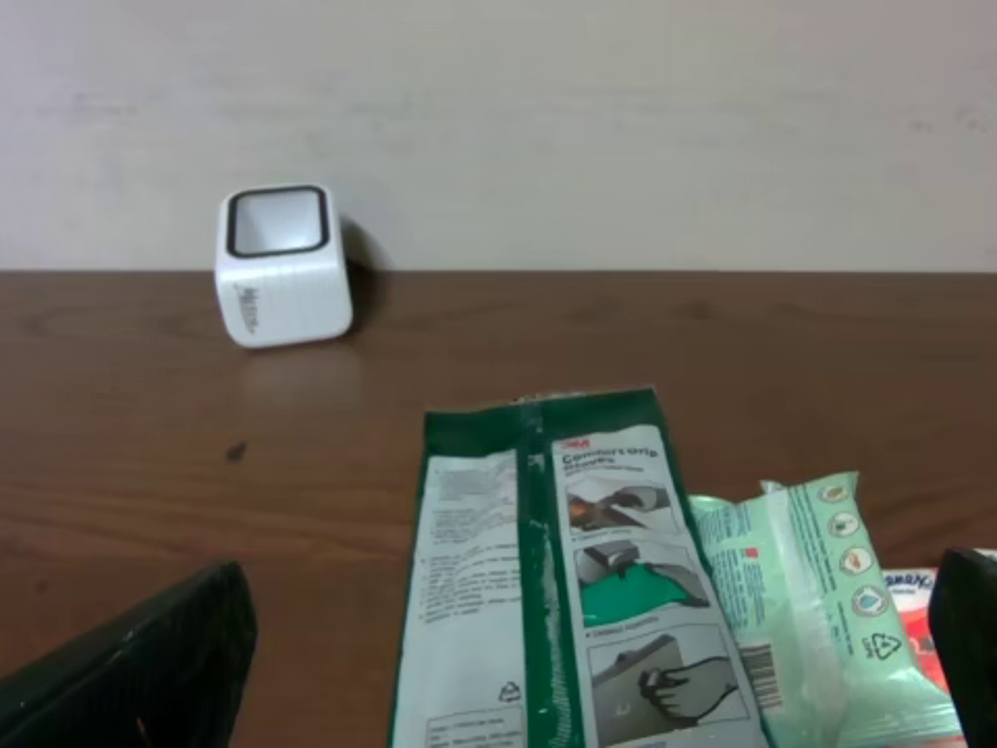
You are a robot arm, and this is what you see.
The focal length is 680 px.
The sideways and vertical offset from the gripper's axis to the pale green wipes pack located at column 846, row 695 is 8.9 centimetres right and 12.1 centimetres down.
The pale green wipes pack located at column 846, row 695 lies ahead of the gripper tips, along the gripper axis, by 8.8 centimetres.
